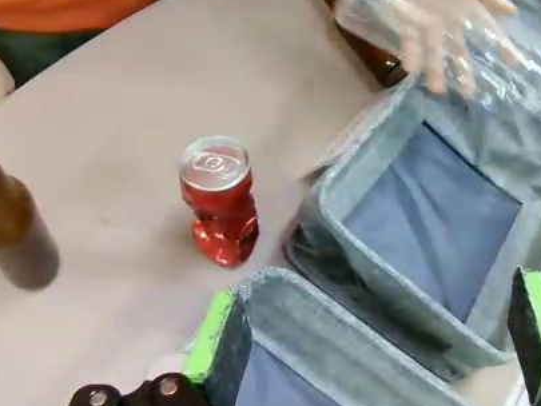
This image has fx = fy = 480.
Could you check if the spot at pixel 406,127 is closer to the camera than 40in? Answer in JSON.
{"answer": true}
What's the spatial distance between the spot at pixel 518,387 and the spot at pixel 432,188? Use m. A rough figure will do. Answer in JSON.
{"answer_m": 0.31}
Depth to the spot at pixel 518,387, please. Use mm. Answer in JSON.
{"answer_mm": 563}
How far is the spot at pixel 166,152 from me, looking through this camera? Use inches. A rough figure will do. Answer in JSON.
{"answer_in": 19}
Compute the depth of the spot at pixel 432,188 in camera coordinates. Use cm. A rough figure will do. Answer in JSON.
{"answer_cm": 51}
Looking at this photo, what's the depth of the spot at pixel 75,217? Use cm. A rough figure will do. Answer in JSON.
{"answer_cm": 42}
